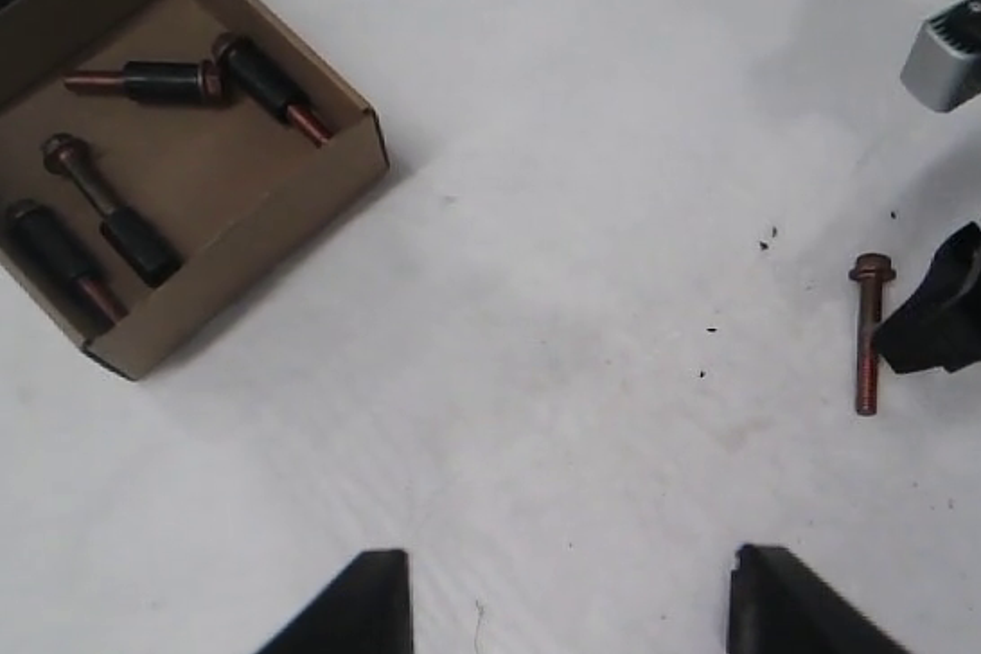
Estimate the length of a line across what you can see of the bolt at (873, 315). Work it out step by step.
Real size ≈ 7.5 cm
Edge pixels: (873, 254), (873, 415)
Size in the image = 415 − 254 = 161 px
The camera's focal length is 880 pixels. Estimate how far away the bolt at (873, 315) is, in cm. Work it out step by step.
Distance = focal length × real size / size in the image = 880 × 7.5 / 161 = 41.0 cm
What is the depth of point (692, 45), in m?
0.44
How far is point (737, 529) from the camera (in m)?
0.38
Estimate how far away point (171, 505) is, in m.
0.37
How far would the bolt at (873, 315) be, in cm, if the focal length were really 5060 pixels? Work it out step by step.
Distance = focal length × real size / size in the image = 5060 × 7.5 / 161 = 235.7 cm
